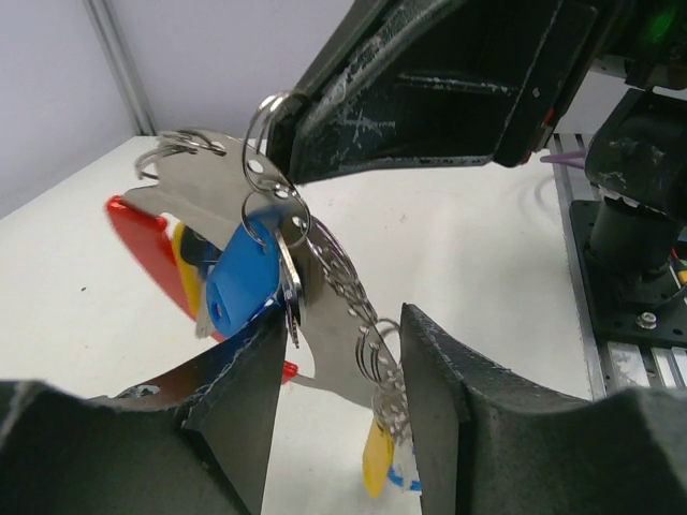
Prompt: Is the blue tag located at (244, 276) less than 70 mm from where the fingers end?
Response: yes

